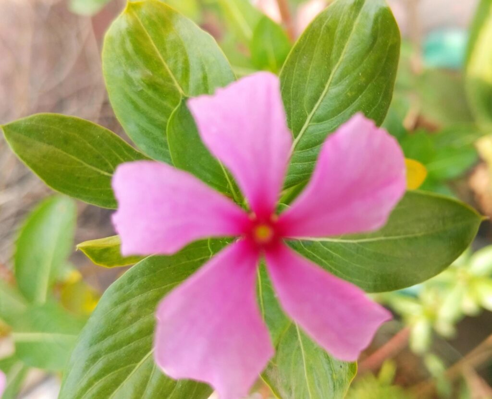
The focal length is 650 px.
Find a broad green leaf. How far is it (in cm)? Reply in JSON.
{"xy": [400, 245], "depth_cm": 11.0}
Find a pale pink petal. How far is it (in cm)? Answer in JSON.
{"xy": [248, 136], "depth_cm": 9.2}
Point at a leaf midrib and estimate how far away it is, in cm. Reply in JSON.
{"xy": [382, 238], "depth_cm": 11.2}
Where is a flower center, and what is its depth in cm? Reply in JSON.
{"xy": [262, 231], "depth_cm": 10.0}
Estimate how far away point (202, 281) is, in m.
0.09
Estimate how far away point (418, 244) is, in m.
0.11
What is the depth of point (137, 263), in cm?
11.5
